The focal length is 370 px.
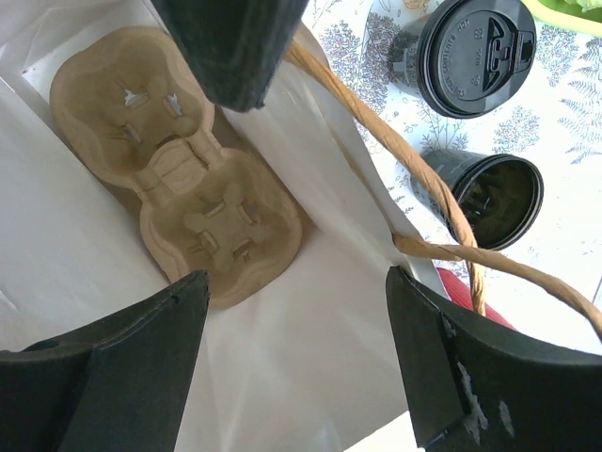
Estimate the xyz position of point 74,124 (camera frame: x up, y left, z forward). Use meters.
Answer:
(0.070, 0.151, 0.244)

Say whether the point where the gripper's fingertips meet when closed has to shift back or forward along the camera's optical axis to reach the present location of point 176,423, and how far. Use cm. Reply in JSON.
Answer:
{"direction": "back", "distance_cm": 3.7}

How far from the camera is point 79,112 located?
0.242 meters

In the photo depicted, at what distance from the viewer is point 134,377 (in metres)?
0.084

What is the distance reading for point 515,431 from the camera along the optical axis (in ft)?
0.209

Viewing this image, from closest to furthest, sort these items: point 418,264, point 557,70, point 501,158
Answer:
1. point 418,264
2. point 501,158
3. point 557,70

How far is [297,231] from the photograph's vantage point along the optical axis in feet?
0.860

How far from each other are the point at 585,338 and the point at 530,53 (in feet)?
1.768

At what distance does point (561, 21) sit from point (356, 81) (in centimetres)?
16.8

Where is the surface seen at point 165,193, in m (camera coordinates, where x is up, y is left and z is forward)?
(0.025, 0.094, 0.254)

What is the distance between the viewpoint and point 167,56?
0.233 meters

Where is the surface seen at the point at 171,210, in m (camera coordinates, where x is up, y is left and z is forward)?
(0.014, 0.091, 0.258)

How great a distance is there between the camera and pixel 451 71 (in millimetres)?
265

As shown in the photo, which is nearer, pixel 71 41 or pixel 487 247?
pixel 71 41

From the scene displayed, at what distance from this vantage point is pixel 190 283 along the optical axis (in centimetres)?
12.5

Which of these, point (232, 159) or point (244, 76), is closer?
point (244, 76)

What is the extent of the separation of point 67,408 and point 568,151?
540 mm

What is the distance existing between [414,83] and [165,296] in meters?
0.264

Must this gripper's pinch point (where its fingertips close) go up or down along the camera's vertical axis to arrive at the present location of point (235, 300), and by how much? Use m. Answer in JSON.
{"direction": "down", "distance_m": 0.032}

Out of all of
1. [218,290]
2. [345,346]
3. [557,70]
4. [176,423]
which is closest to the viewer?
[176,423]

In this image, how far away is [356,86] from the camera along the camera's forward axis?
35.4 centimetres

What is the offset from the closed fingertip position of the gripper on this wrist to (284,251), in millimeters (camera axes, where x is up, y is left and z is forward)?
(4, 11, 114)

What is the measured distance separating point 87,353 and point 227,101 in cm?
5.4

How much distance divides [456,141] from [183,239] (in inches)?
12.08

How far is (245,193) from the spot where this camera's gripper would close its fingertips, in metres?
0.127

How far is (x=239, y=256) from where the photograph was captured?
0.271m

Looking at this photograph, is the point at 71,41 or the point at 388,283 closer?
the point at 388,283
